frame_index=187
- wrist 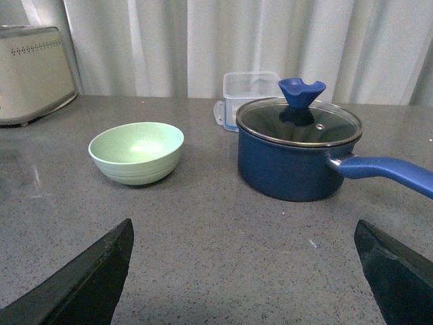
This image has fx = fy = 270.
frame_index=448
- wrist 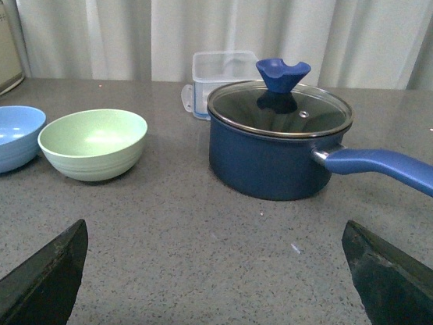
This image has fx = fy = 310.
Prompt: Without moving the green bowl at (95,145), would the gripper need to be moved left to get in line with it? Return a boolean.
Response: True

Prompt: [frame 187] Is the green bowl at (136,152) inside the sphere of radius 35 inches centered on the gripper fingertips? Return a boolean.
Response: True

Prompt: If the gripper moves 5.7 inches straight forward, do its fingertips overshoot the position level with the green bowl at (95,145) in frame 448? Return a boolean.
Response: False

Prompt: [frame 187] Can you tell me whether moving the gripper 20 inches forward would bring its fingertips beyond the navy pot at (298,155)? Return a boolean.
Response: True

